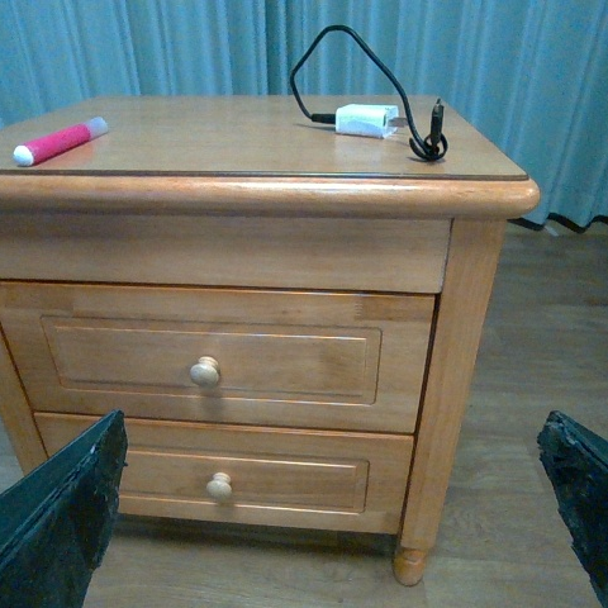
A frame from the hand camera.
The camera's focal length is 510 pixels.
If the gripper's fingertips are the origin and the axes are the camera's (x right, y down, z forward), what are the white plug adapter's coordinates in inches?
Answer: (2.5, -7.2, 12.9)
